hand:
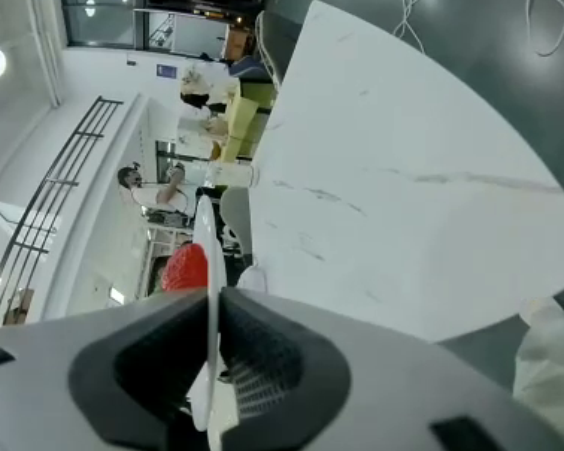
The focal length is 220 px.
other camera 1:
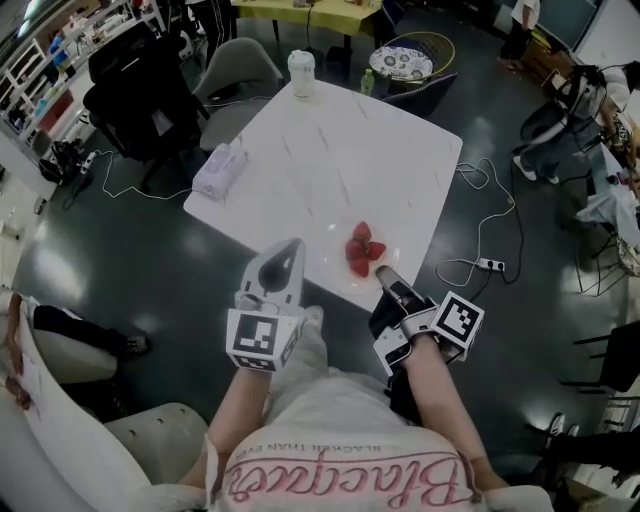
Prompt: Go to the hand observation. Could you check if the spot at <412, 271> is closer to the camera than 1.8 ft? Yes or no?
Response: yes

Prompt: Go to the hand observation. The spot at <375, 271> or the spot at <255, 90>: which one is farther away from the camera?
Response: spot at <255, 90>

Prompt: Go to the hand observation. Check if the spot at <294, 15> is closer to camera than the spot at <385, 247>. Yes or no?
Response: no

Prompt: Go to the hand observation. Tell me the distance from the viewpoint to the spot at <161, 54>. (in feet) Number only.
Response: 11.4

